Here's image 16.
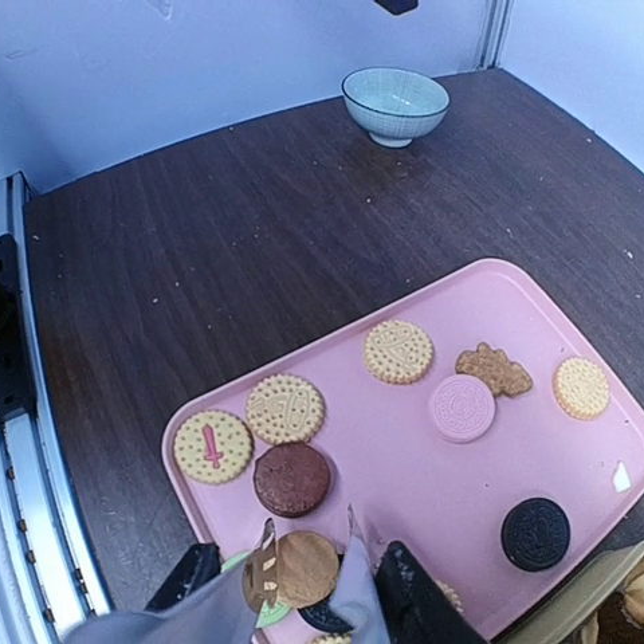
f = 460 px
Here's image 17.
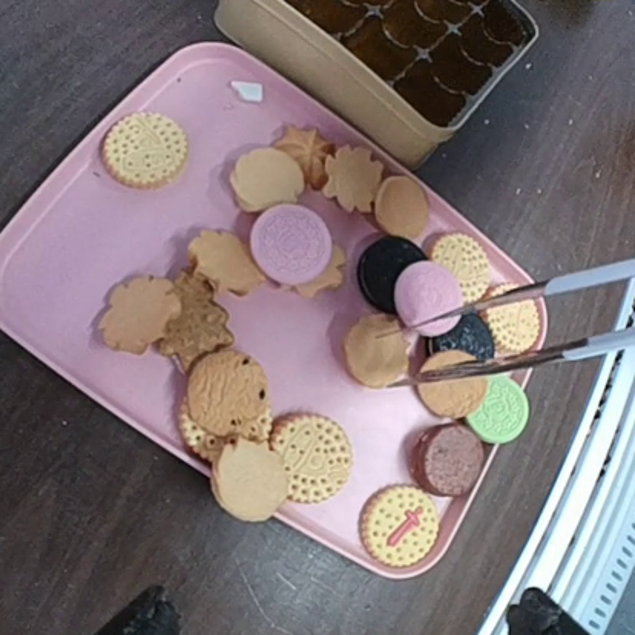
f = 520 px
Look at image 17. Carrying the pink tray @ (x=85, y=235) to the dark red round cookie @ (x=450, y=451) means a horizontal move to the right in the frame.
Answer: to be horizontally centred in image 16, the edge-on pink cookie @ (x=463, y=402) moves left.
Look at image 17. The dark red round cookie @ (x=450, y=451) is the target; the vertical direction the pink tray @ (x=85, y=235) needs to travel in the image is down.
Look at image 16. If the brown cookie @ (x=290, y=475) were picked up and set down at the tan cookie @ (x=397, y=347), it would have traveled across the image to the right.
